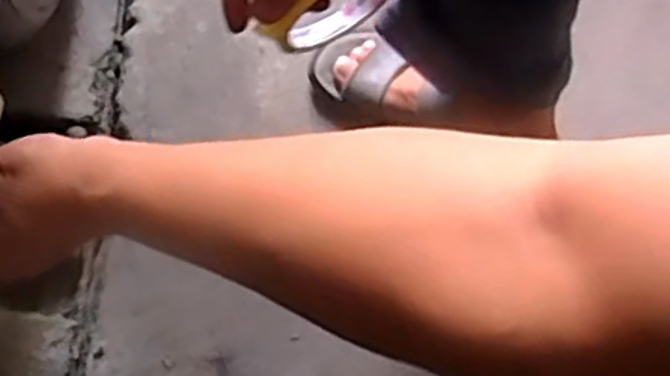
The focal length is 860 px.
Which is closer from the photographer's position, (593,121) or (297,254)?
(297,254)

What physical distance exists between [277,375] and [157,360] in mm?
112

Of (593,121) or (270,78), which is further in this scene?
(593,121)

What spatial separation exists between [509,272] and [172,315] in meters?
0.55

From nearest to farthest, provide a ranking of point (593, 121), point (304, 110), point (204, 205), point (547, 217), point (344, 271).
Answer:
1. point (547, 217)
2. point (344, 271)
3. point (204, 205)
4. point (304, 110)
5. point (593, 121)

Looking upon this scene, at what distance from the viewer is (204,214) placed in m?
0.37

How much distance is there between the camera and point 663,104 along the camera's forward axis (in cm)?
98.1

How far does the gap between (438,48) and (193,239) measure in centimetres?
35.2

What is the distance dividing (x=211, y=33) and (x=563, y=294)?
68.1 centimetres

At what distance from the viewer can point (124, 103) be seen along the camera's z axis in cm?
87.7

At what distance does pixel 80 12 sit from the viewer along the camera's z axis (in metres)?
0.93

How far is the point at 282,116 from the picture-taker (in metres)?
0.88

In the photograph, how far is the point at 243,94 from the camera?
88.5 centimetres

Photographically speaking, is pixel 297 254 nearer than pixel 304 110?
Yes

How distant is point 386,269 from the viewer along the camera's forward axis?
12.70 inches

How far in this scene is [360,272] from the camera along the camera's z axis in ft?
1.08

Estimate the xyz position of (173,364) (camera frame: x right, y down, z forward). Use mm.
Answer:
(-148, 162, 790)

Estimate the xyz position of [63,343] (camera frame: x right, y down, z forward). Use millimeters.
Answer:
(-267, 154, 835)

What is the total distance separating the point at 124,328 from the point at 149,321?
0.081 feet

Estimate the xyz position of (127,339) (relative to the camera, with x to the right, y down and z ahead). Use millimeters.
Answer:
(-191, 139, 786)

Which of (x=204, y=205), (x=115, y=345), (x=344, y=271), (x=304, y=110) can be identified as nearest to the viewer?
(x=344, y=271)

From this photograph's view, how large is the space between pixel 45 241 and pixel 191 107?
1.627 feet

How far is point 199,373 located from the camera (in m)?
0.79
